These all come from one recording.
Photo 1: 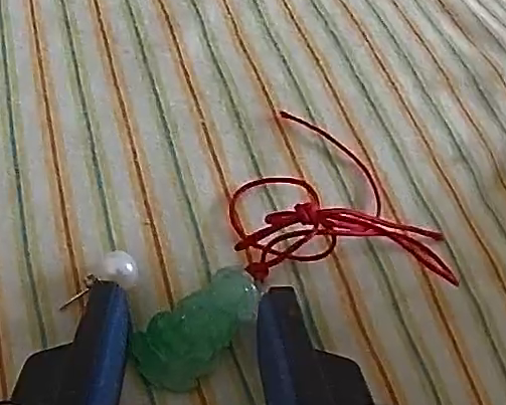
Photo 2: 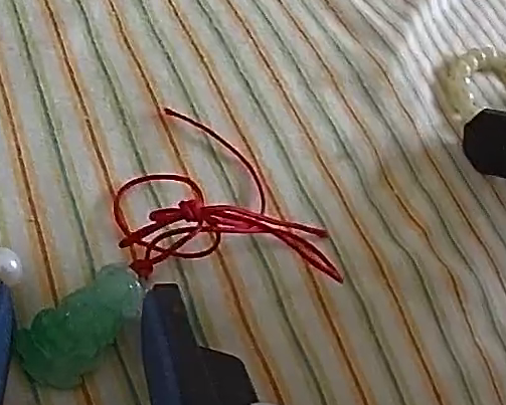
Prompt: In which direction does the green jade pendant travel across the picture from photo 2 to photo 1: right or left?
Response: right

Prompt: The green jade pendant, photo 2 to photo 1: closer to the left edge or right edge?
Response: right edge

